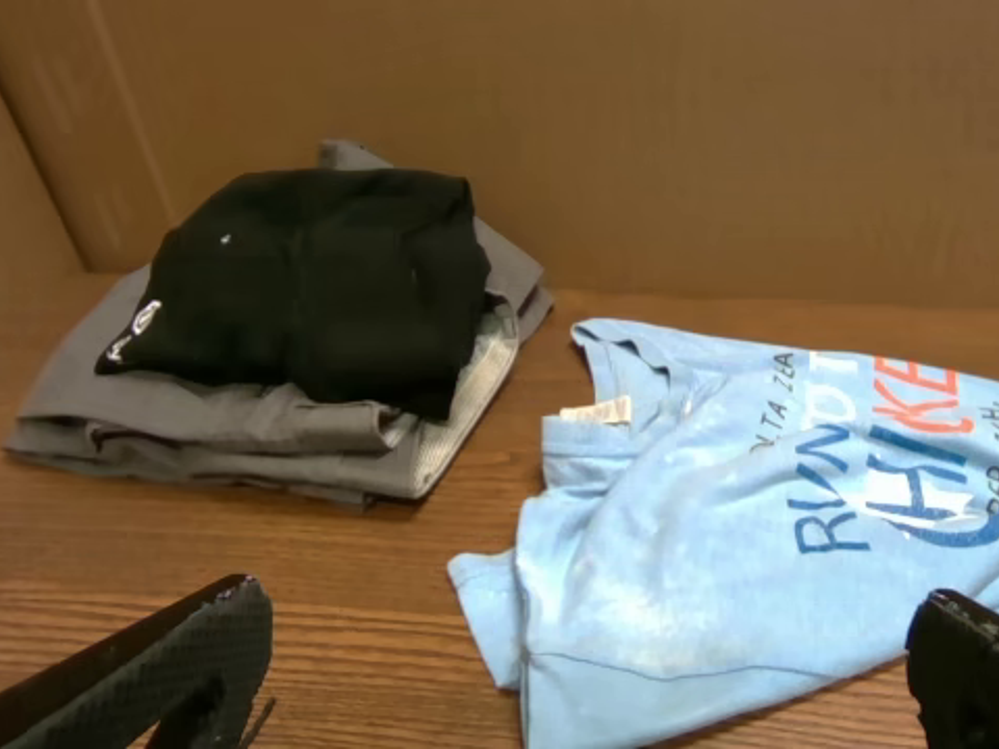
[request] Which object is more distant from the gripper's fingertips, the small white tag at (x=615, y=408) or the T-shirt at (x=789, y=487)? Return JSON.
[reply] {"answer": "small white tag"}
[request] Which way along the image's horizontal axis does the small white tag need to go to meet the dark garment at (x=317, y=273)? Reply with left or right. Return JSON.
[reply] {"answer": "left"}
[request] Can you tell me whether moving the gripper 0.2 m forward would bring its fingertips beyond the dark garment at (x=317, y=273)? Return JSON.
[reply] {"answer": false}
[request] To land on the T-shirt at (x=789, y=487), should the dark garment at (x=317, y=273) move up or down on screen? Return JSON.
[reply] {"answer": "down"}
